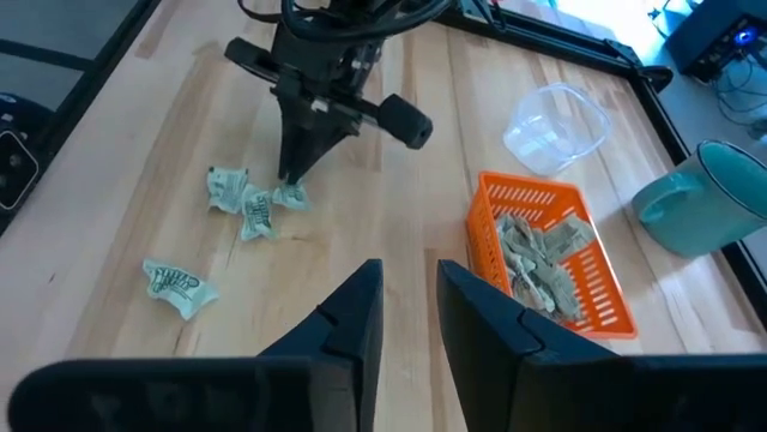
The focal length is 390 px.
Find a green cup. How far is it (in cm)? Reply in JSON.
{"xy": [701, 205], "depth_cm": 40.5}
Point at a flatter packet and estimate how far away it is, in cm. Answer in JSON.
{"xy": [176, 287], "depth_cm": 27.1}
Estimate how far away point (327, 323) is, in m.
0.069
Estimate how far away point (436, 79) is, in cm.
52.1
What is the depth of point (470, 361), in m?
0.080
